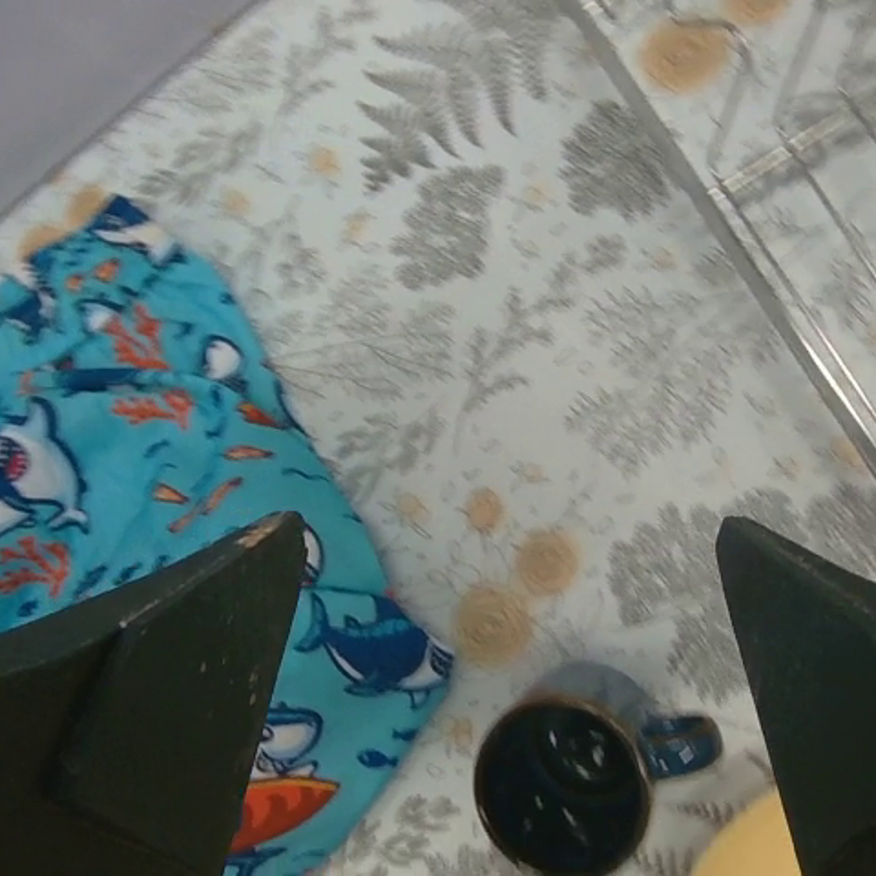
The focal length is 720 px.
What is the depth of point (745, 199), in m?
0.325
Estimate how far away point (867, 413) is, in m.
0.304
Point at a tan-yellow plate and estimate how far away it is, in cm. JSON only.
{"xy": [756, 847], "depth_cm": 28.4}
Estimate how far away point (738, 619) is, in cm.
14.1
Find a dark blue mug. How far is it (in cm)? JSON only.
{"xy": [570, 765], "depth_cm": 28.5}
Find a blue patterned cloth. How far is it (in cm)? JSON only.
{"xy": [123, 429], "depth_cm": 36.8}
